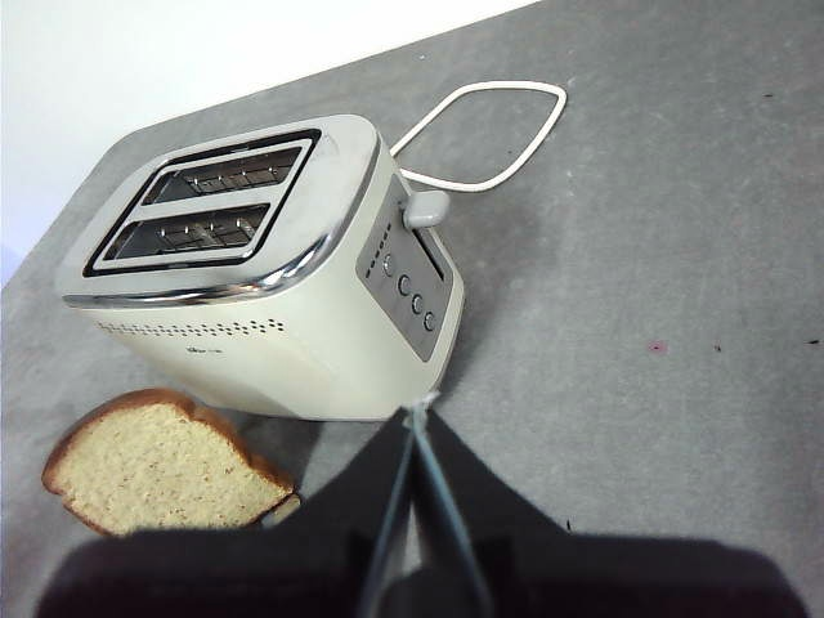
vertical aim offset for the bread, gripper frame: 15.9 centimeters down
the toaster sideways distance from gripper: 8.2 centimeters to the left
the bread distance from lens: 38.1 centimeters
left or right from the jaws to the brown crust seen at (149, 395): Left
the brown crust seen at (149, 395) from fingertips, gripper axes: 18.0 centimeters to the left; 12.2 centimeters down; 23.4 centimeters forward
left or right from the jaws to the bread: Left
